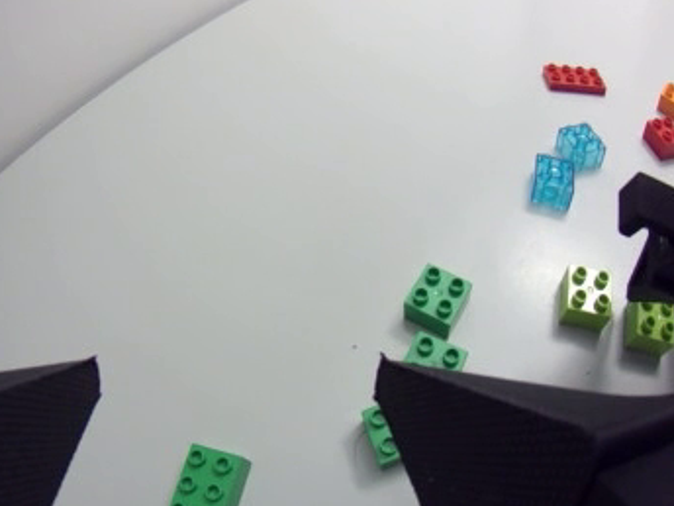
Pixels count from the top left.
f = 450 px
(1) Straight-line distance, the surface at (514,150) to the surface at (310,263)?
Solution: 19.3 cm
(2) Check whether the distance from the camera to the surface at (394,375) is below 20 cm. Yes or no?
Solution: yes
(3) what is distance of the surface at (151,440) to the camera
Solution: 24.4 cm
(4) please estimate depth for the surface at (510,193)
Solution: 31.6 cm
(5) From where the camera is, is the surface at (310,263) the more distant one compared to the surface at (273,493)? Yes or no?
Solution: yes
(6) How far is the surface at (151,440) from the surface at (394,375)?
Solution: 20.3 cm
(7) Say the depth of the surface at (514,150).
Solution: 34.0 cm
